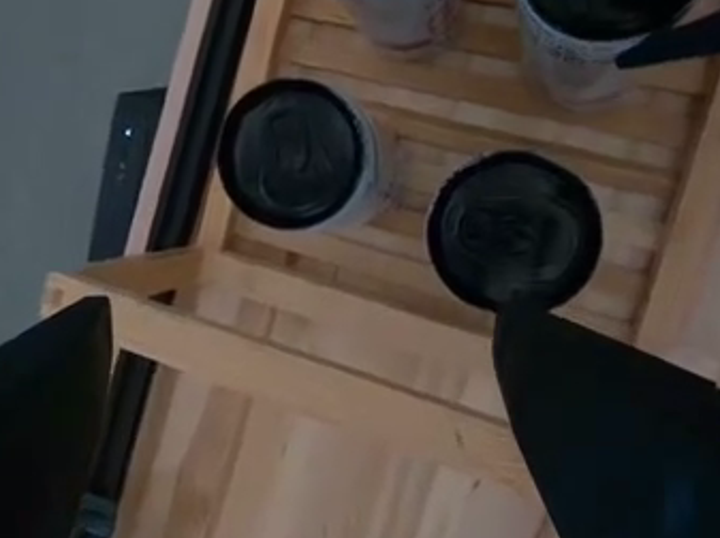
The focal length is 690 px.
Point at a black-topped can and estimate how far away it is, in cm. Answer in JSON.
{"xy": [513, 225], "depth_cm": 22.5}
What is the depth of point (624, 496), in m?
0.077
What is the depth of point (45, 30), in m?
1.386
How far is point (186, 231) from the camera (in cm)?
42.3
